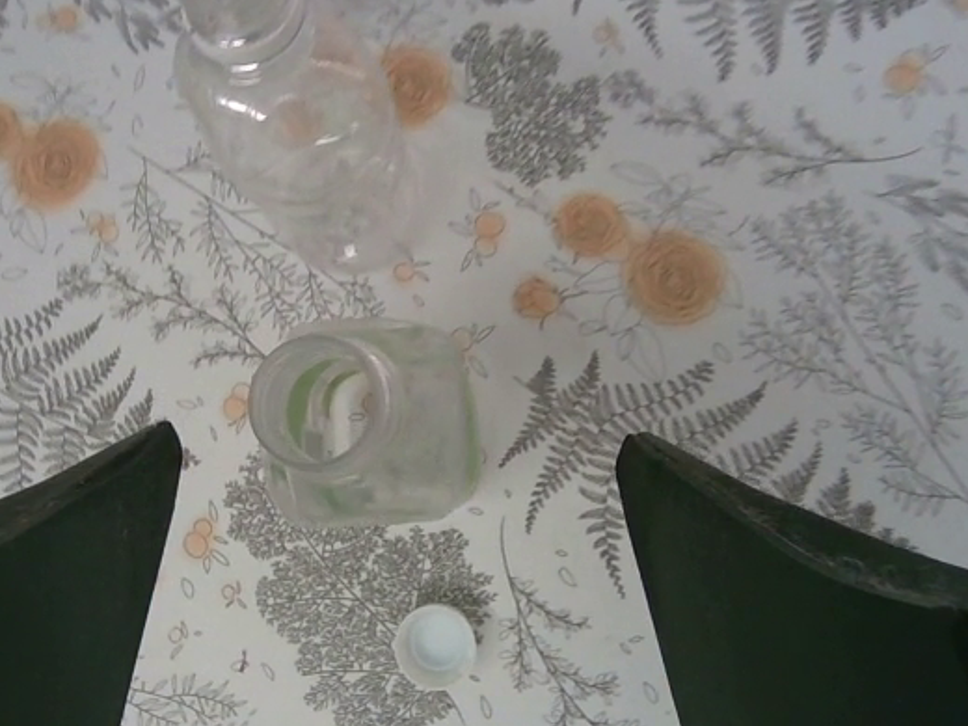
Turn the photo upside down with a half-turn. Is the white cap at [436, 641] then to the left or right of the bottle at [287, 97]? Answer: left
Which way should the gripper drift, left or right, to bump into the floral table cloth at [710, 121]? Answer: right
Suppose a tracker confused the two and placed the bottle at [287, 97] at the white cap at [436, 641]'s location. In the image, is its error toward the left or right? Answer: right
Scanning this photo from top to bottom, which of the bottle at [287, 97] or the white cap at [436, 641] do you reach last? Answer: the white cap
